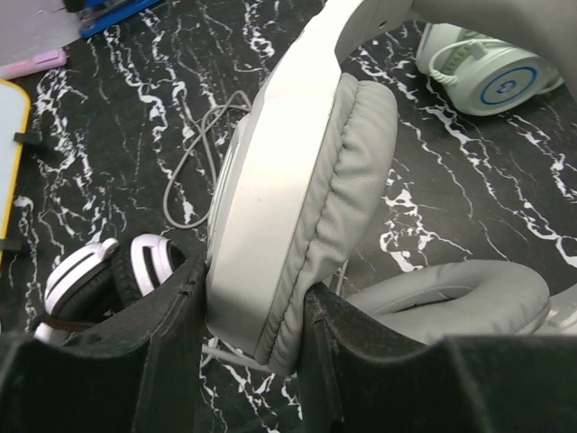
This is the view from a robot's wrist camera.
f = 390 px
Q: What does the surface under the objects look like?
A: It is a black surface with white, marble-like veins.
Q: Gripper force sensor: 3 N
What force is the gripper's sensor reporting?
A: 3 N
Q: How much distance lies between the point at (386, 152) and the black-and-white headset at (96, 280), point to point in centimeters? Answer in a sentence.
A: Going straight from the point at (386, 152) to the black-and-white headset at (96, 280) covers 32 cm.
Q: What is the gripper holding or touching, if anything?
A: A white headphone ear cup with grey padding
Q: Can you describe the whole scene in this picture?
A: A dark two-fingered gripper has hold of one padded ear cup of a large pair of white and grey headphones. Around it on a black marble-patterned surface are a smaller black-and-white headset, a pale green one and a thin grey cable. Parts of other objects, including one with a yellow edge and something blue, show at the left and top.
